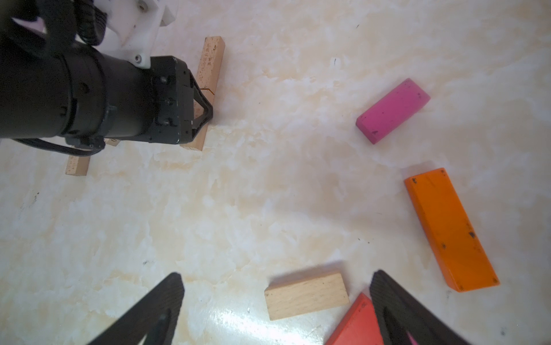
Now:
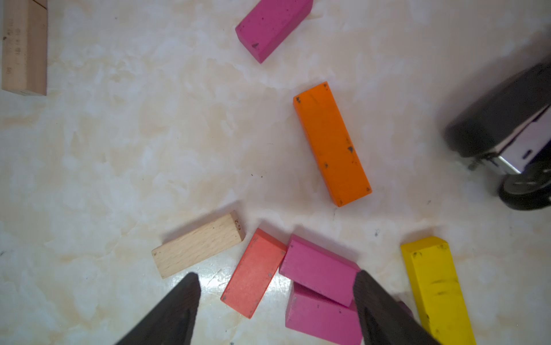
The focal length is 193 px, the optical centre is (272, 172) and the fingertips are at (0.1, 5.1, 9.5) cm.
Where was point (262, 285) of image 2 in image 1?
out of view
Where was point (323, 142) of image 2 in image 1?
[441, 223]
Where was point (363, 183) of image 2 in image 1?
[488, 273]
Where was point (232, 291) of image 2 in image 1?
out of view
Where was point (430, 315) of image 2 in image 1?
out of view
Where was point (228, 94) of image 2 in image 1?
[341, 166]
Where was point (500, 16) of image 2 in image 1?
out of view
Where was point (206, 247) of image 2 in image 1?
[314, 301]
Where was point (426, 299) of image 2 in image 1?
out of view
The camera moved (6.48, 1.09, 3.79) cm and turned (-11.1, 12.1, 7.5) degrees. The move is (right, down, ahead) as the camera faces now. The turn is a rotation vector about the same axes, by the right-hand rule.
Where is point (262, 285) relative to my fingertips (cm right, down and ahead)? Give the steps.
In image 1: out of view, so can't triangulate
Depth ≈ 15.8 cm
Right of the camera ≈ -0.9 cm
Down from the camera ≈ 8.5 cm
Offset = (right, down, depth) - fingertips = (-0.9, 8.5, 15.8) - (0.1, 5.1, 9.5) = (-1.0, 3.4, 6.3) cm
Would the fingertips close on that exact spot? no
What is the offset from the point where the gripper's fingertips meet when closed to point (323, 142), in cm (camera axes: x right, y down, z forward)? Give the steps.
In image 1: (441, 223)
Lens distortion: small
Without the rotation = (441, 223) rotated by (11.1, -12.1, -7.5) degrees = (379, 164)
Disparity in x = 379 - 323 = 56 px
Pixels from centre = 379 - 272 = 107 px
Depth = (focal length * move right - pixels from centre * move ahead) / disparity = (193 * 6.48 - 107 * 3.79) / 56 = (1250.64 - 405.53) / 56 = 845.11 / 56 = 15.1 cm
Right of the camera = (x - centre x) * depth / focal length = (323 - 272) * 15.1 / 193 = 4.0 cm
Down from the camera = (y - centre y) * depth / focal length = (142 - 172) * 15.1 / 193 = -2.3 cm
Offset = (right, down, depth) - fingertips = (4.0, -2.3, 15.1) - (0.1, 5.1, 9.5) = (3.9, -7.4, 5.6) cm
Would the fingertips close on that exact spot? no
